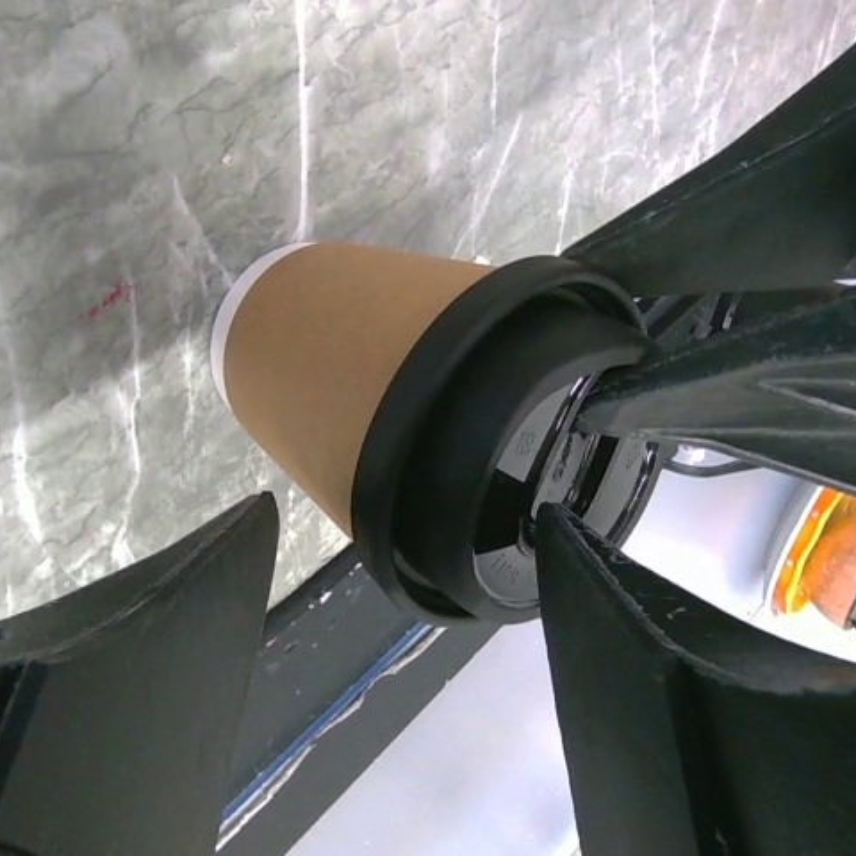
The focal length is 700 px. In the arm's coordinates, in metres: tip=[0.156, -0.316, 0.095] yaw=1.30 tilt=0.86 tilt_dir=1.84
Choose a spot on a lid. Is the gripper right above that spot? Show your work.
Lid: pixel (452, 446)
Spot straight below the gripper: (403, 515)
Offset right in the picture ~ -0.002 m
Offset up in the picture ~ 0.023 m
Picture right, in the arm's axes = (cos(yaw), sin(yaw)) = (cos(1.30), sin(1.30)) = (0.267, 0.964)
Picture up, in the arm's axes = (-sin(yaw), cos(yaw)) = (-0.964, 0.267)
Move = offset right * picture right + offset up * picture up = -0.002 * (0.267, 0.964) + 0.023 * (-0.964, 0.267) = (-0.023, 0.004) m
New position = tip + move = (0.156, -0.316) + (-0.023, 0.004) = (0.133, -0.312) m
Distance to move = sqrt((-0.023)**2 + 0.004**2) = 0.023 m
Lined up (within 0.02 m)? 0.023 >= 0.02, so no
